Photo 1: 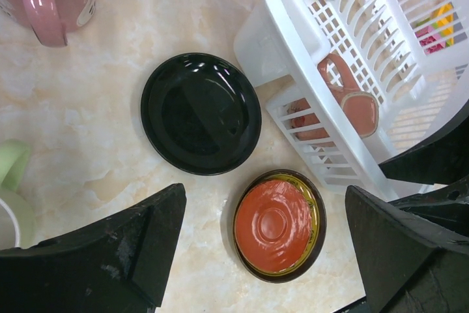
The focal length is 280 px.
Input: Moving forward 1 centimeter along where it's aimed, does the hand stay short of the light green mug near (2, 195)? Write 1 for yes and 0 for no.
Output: 1
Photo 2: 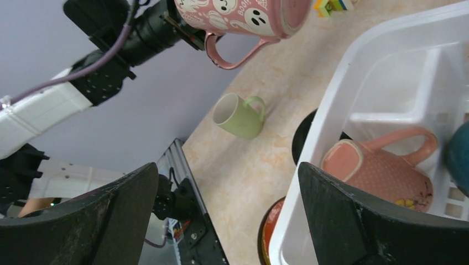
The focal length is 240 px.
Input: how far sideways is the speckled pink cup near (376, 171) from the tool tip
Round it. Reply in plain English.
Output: Compared with the fingertips, the speckled pink cup near (376, 171) sits off to the side by 15 centimeters to the right.
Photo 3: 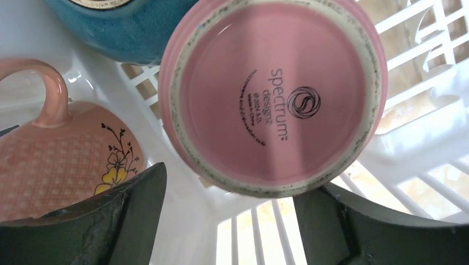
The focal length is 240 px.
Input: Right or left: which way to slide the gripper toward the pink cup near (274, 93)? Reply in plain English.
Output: The pink cup near (274, 93) lies to the gripper's right.
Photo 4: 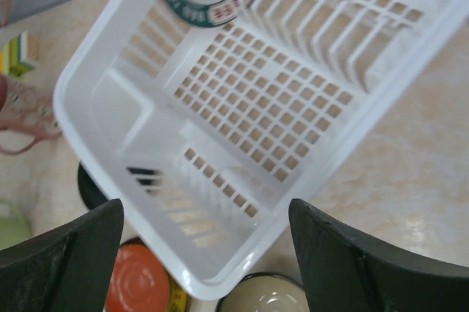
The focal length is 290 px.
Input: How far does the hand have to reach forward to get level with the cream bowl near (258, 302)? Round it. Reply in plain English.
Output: The cream bowl near (258, 302) lies ahead of the gripper tips, along the gripper axis, by 2 centimeters.
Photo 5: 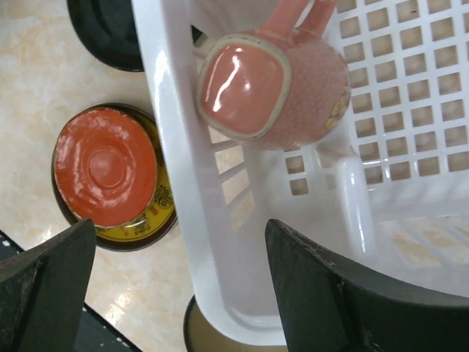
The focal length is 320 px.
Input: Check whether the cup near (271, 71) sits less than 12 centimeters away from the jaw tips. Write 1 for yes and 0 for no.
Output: 1
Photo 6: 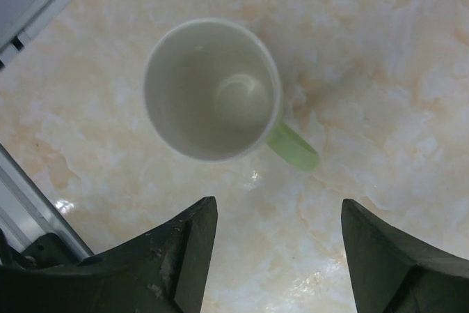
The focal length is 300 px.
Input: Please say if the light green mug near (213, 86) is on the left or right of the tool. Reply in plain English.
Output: With respect to the fingers, the light green mug near (213, 86) is located on the left.
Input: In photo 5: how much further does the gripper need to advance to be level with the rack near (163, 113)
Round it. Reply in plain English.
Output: Looking down the gripper's axis, the fingertips are behind the rack near (163, 113) by 5 centimeters.
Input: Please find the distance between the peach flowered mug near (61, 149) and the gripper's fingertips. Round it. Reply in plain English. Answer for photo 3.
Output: The distance separating the peach flowered mug near (61, 149) from the fingertips is 10 centimeters.
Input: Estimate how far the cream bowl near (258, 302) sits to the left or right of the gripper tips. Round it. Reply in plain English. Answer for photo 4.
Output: The left/right displacement of the cream bowl near (258, 302) relative to the tool tip is 6 centimeters to the right.
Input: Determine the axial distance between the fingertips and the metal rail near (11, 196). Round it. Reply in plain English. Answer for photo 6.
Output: Projected onto the approach axis, the distance from the fingertips to the metal rail near (11, 196) comes to 9 centimeters.
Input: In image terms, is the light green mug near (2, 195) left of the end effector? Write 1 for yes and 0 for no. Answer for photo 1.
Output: 1
